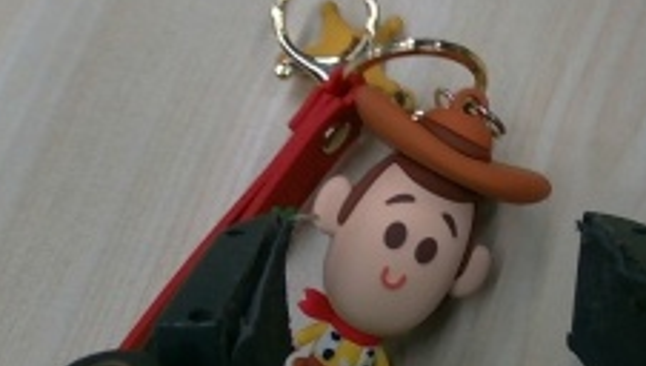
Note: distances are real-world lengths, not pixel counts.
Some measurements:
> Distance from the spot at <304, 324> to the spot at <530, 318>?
About 4.8 cm
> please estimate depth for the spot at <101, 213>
About 14.7 cm
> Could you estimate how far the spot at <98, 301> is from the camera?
About 14.1 cm
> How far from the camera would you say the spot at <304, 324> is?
About 13.2 cm
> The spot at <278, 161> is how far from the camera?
About 12.2 cm
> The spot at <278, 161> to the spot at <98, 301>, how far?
About 5.5 cm
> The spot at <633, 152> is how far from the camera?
About 13.1 cm
